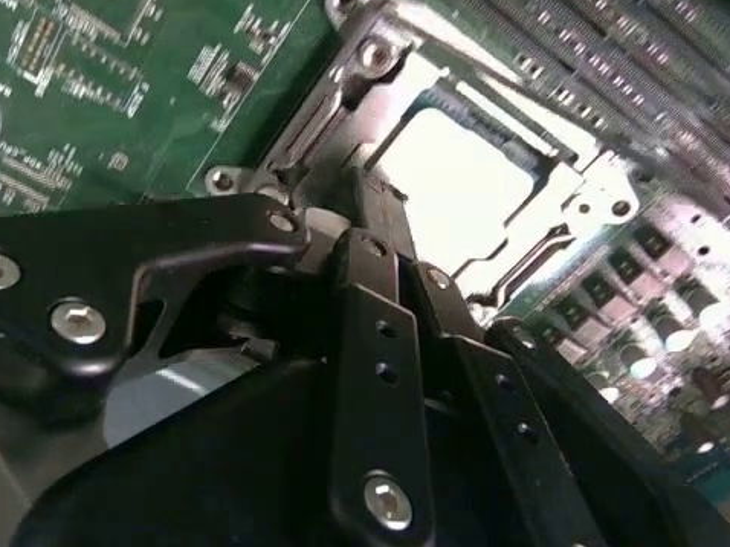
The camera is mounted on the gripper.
> camera to the cpu at (458, 174) distance pls
I need it in mm. Just the number.
157
> Between point (292, 425) and point (721, 71), which is at greater depth?
point (721, 71)
> What is the depth value of point (674, 480)? I need it in mm. Just the number.
98
> Find the distance between point (23, 422) and the camera. I need it in mm. Just the number.
66
> Depth of point (112, 278) from the viewer? I need it in mm. Just the number.
77
> So how far is the cpu at (458, 174) from point (472, 51)? I need it in mm. Just the number.
31
